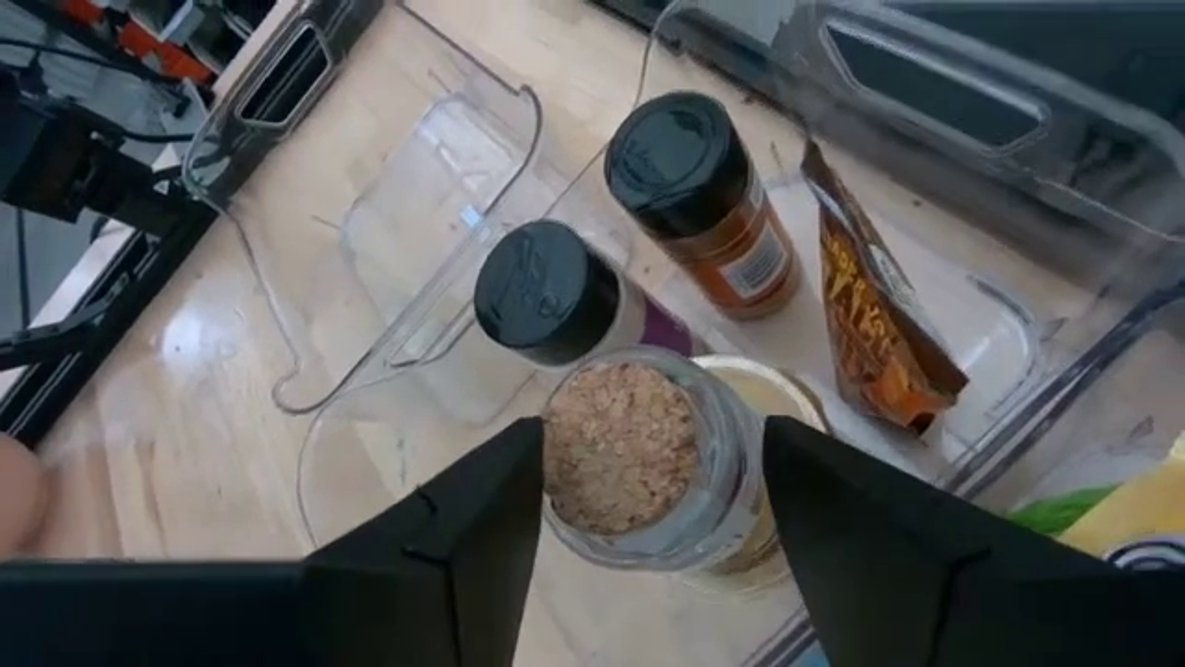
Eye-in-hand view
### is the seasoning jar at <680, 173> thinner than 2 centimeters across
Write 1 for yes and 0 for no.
0

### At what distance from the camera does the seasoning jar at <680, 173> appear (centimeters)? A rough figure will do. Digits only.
19

